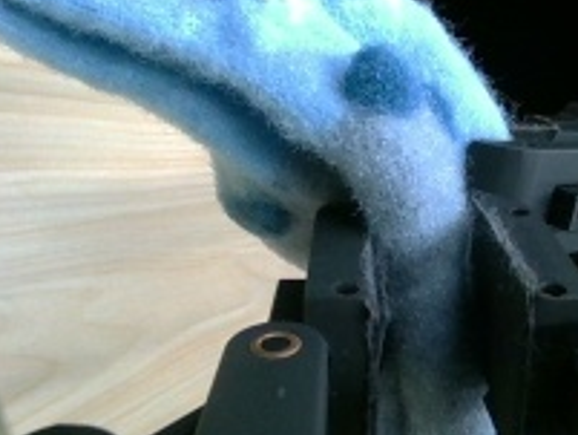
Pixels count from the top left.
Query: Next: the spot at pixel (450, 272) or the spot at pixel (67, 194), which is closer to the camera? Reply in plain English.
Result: I'd say the spot at pixel (450, 272).
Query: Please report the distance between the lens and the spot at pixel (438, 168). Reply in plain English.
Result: Its depth is about 84 millimetres.
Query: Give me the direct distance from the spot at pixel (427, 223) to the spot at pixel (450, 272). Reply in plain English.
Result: Estimated: 7 millimetres.
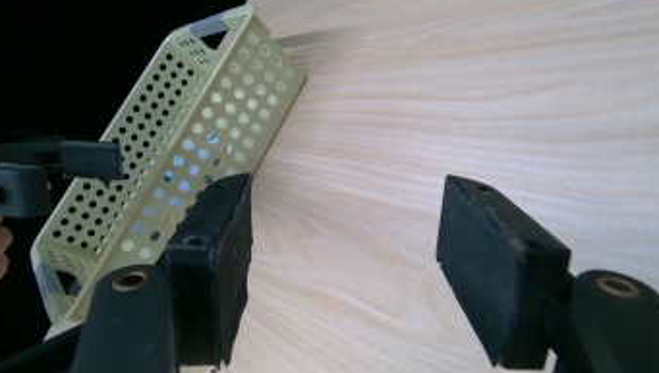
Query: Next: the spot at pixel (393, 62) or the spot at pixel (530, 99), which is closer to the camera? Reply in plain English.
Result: I'd say the spot at pixel (530, 99).
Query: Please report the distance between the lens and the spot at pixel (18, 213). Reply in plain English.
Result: Its depth is about 187 millimetres.
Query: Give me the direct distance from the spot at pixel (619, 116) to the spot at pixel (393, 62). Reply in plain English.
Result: Estimated: 165 millimetres.
